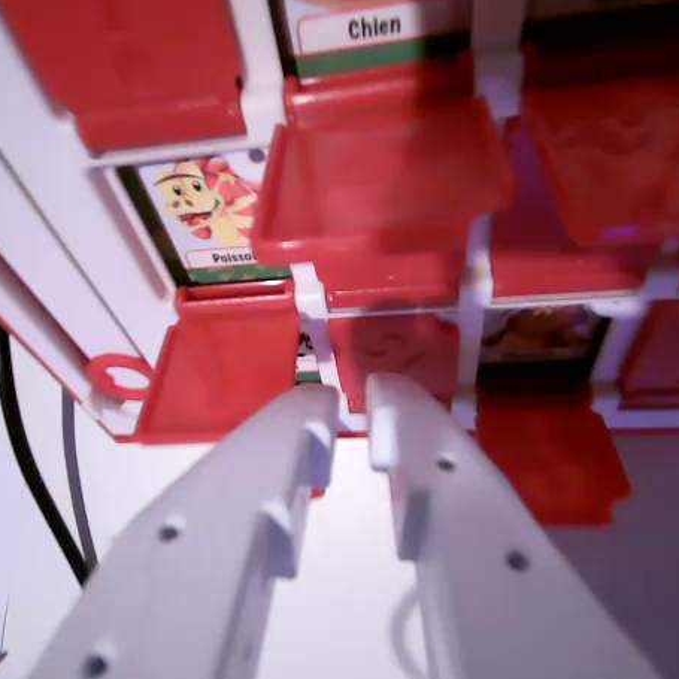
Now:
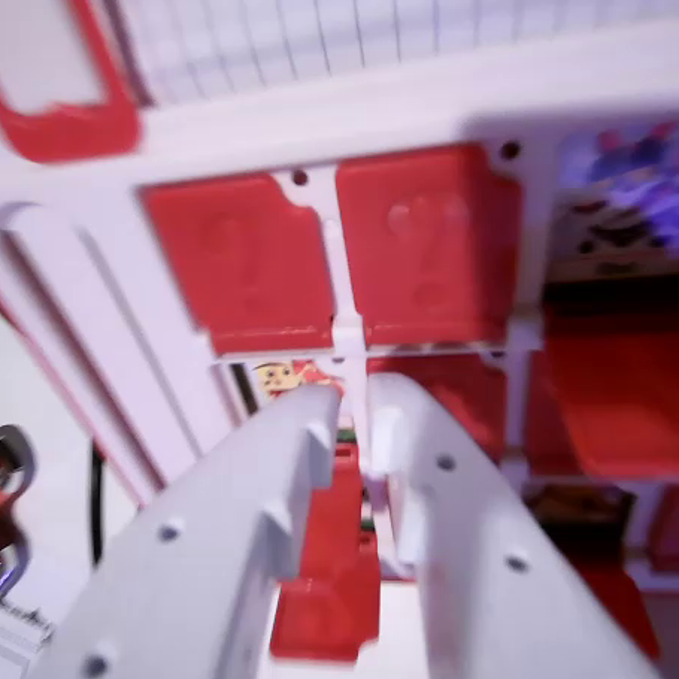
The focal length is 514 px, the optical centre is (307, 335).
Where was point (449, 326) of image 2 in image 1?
[399, 84]
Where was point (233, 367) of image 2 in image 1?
[119, 172]
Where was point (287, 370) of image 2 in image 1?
[197, 184]
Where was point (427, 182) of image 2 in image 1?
out of view
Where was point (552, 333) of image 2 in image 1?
[533, 84]
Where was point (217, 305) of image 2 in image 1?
[72, 65]
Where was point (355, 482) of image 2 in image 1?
[290, 324]
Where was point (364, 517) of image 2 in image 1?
[306, 368]
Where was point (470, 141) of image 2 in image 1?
out of view
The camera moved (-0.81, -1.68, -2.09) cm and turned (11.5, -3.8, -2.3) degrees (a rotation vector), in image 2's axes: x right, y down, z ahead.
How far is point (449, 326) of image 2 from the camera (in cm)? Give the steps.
In image 1: (399, 84)
Lens distortion: small
With the camera's turn undone = (399, 84) rotated by (-11.5, 3.8, 2.3) degrees = (434, 203)
Shift in y = 203 - 326 = -123 px
Pixels from centre = 203 - 335 = -132 px
Depth = (focal length * move down - pixels from centre * move ahead) / shift = (514 * (-1.68) - (-132) * (-2.09)) / (-123) = (-863.52 - 275.88) / (-123) = -1139.4 / (-123) = 9.3 cm
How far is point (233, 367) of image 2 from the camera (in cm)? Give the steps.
In image 1: (119, 172)
Lens distortion: small
With the camera's turn undone = (119, 172) rotated by (-11.5, 3.8, 2.3) degrees = (168, 276)
Shift in y = 276 - 367 = -91 px
Pixels from centre = 276 - 335 = -59 px
Depth = (focal length * move down - pixels from centre * move ahead) / shift = (514 * (-1.68) - (-59) * (-2.09)) / (-91) = (-863.52 - 123.31) / (-91) = -986.83 / (-91) = 10.8 cm
